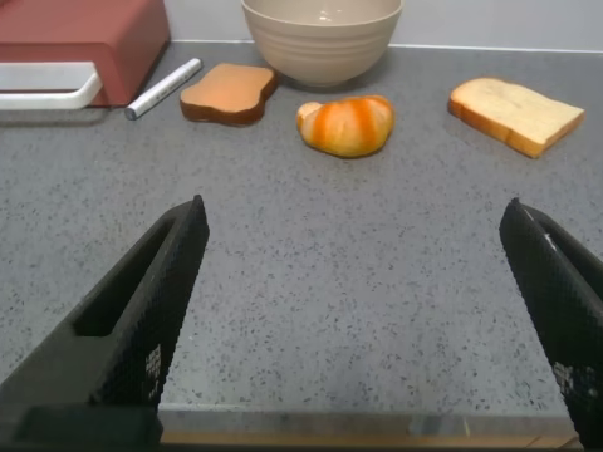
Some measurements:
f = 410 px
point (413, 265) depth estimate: 12.7 in.
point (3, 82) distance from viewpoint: 18.6 in.
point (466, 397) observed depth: 9.7 in.
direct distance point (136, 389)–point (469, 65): 25.0 in.
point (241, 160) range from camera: 16.8 in.
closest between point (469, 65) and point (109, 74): Point (109, 74).
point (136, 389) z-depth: 3.1 in.
